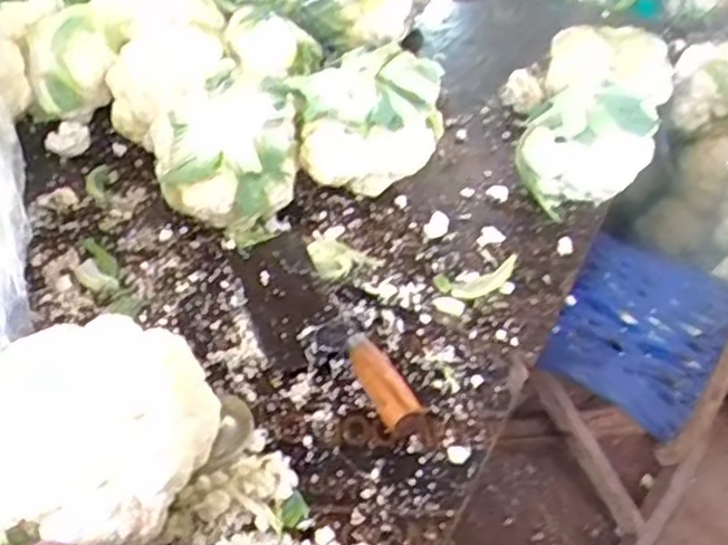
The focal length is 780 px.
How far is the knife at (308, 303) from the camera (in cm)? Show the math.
Edge pixels: (254, 246), (391, 432)
Physical span across the view ≈ 21.0 cm
Apparent span = sqrt((391 - 254)^2 + (432 - 246)^2) = 231 px
Distance = focal length * physical span / apparent span = 780 * 21.0 / 231 = 70.9 cm
